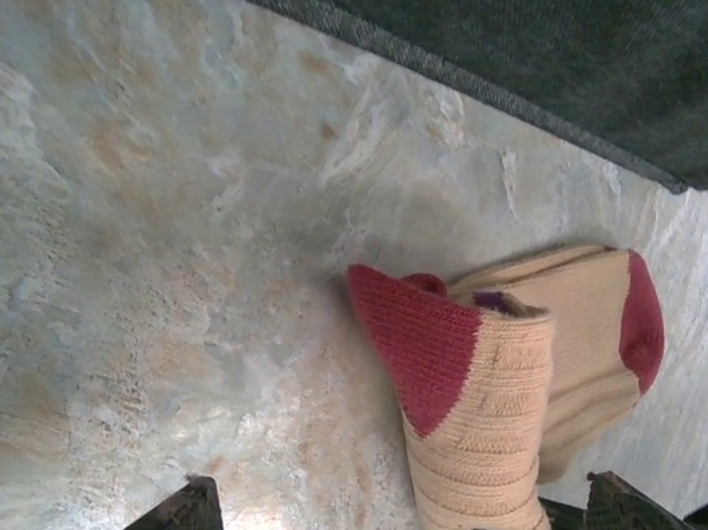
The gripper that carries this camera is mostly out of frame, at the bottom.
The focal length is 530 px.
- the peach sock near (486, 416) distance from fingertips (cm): 5
